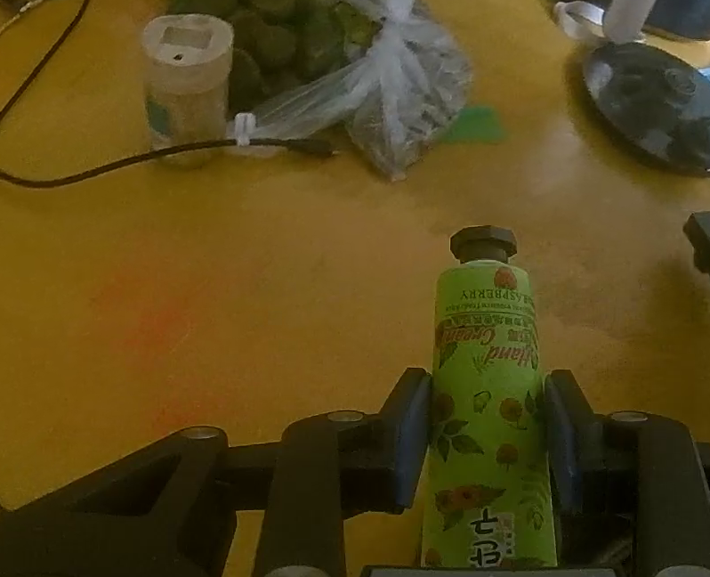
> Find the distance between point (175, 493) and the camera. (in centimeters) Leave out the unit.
8.3
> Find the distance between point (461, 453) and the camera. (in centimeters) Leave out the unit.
12.7
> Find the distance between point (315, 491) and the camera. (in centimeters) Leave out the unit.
8.4
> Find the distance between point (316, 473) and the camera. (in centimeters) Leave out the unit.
8.8
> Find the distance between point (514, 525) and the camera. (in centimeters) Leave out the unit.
11.8
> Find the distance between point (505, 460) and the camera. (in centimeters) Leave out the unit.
12.4
